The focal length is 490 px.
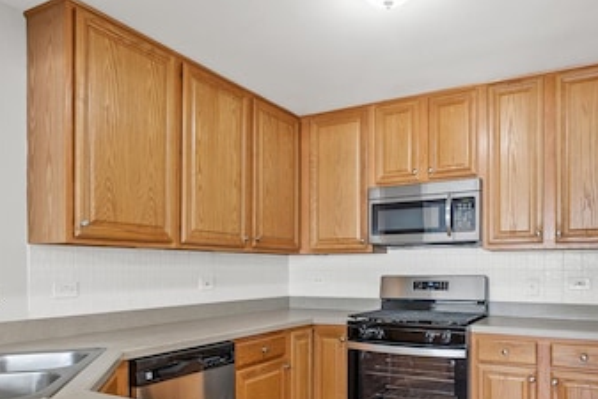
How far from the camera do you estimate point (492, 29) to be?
7.92 ft

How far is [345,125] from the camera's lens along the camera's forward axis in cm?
359

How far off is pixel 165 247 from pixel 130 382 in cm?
81

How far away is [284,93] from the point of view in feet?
10.9

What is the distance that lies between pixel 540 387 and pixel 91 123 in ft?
8.39

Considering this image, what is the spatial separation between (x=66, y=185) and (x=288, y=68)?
4.55 feet

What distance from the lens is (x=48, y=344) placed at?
6.95 ft

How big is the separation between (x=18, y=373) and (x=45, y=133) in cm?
108

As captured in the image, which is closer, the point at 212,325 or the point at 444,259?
the point at 212,325

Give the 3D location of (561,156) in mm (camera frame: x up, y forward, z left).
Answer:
(235, 2765, -1527)

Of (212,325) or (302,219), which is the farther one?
(302,219)

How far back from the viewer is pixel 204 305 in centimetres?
313

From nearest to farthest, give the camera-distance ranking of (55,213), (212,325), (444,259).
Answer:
(55,213) < (212,325) < (444,259)

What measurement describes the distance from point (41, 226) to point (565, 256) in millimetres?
2890

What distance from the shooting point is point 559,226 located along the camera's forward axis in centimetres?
272

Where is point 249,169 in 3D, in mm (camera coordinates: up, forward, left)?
(172, 3212, 307)

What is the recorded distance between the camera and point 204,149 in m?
2.87

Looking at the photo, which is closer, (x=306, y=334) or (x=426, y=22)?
(x=426, y=22)

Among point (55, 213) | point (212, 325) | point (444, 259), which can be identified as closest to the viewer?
point (55, 213)

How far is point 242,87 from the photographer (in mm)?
3227

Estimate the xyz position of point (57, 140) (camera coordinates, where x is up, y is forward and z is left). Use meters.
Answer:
(0.23, 2.20, 1.02)

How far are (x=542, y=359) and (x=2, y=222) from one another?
8.77 feet

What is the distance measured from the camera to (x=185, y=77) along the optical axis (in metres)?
2.79
